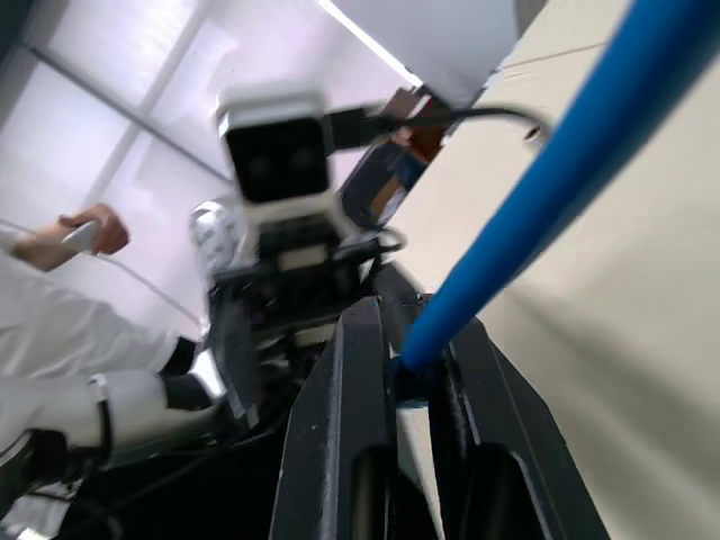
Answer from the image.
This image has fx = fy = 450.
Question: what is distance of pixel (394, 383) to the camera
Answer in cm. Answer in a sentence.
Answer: Pixel (394, 383) sits about 7.6 centimetres away.

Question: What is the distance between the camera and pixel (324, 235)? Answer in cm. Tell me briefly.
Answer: 19.8 centimetres, roughly.

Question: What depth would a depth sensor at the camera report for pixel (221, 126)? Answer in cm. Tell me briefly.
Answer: Around 16.8 centimetres.

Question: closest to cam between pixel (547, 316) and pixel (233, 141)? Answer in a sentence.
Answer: Pixel (233, 141) is nearer the lens.

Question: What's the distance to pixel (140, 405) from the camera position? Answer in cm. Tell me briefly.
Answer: 32.6 centimetres or so.

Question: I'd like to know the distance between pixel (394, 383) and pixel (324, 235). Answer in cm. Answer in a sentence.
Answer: The distance is about 12.9 centimetres.

